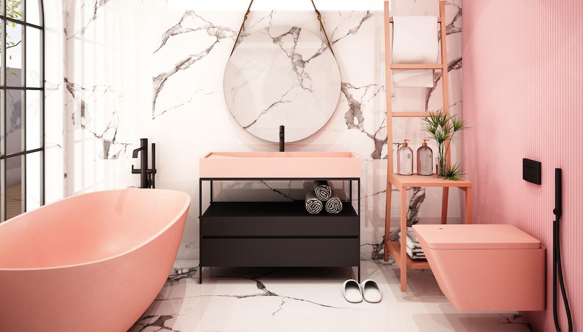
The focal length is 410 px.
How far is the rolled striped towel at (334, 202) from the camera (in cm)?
264.5
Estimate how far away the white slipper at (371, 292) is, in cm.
244.6
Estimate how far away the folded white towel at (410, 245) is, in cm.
254.5
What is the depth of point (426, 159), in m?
2.666
